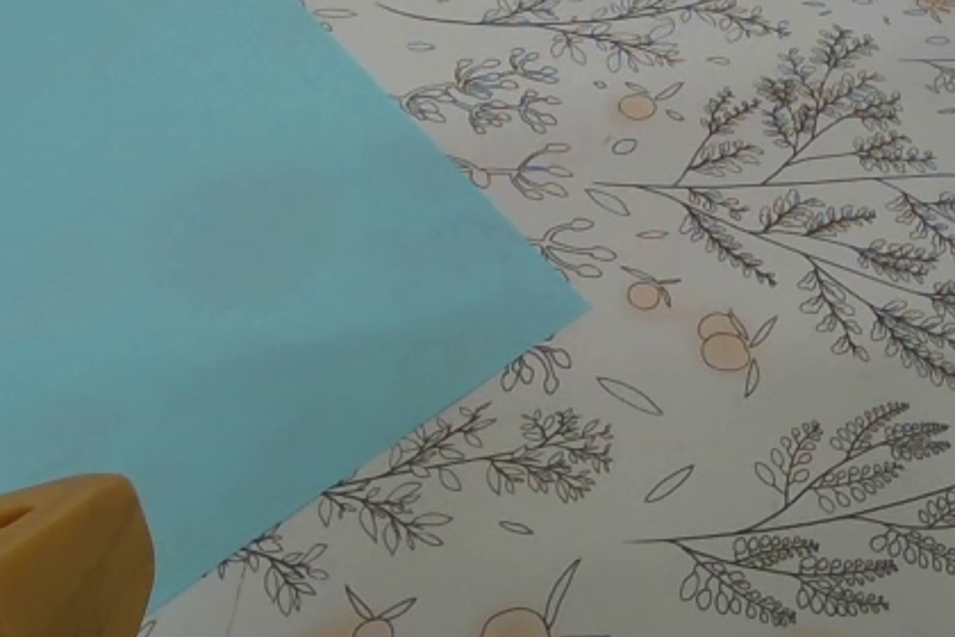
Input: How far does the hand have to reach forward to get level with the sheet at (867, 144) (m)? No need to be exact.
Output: 0.13 metres
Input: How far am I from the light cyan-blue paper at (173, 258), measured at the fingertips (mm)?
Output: 131 millimetres
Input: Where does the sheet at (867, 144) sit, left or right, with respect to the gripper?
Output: right
